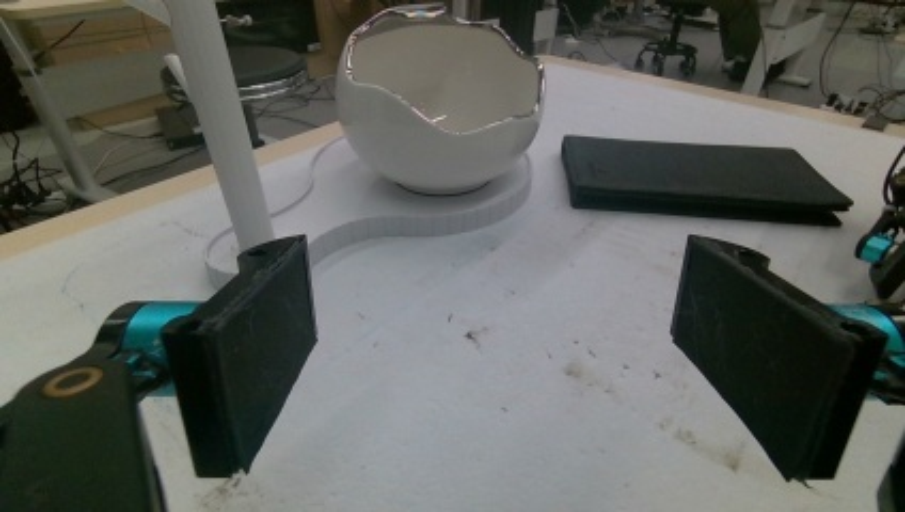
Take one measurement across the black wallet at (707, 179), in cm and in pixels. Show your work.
True size ≈ 19.2 cm
Opposite edges: (564, 170), (837, 188)
Size in the image = √((837 − 564)² + (188 − 170)²) = 274 px
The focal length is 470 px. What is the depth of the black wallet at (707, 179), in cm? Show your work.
Depth = focal length × true size / size in the image = 470 × 19.2 / 274 = 32.9 cm
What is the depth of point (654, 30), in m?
3.445
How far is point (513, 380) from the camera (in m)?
0.209
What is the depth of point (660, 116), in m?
0.489
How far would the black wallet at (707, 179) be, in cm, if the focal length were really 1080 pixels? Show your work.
Depth = focal length × true size / size in the image = 1080 × 19.2 / 274 = 75.7 cm
